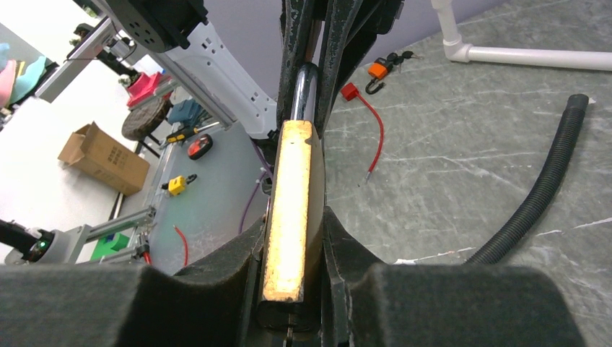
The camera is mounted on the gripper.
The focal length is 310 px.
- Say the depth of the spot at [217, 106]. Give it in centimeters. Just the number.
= 87.7
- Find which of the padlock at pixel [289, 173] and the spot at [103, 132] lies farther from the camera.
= spot at [103, 132]
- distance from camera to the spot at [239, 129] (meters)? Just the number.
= 0.878
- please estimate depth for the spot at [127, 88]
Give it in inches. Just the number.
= 53.3
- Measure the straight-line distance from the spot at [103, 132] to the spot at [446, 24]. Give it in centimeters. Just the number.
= 279.8
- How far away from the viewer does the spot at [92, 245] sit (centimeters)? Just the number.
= 92.7
